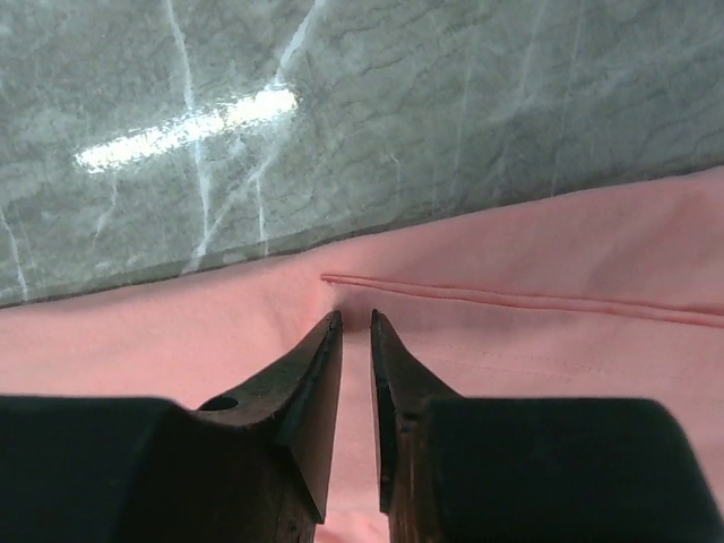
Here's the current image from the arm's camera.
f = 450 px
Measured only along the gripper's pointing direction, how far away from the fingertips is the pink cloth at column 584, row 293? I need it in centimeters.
0.8 centimeters
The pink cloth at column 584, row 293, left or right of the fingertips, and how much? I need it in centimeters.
7.7 centimeters right
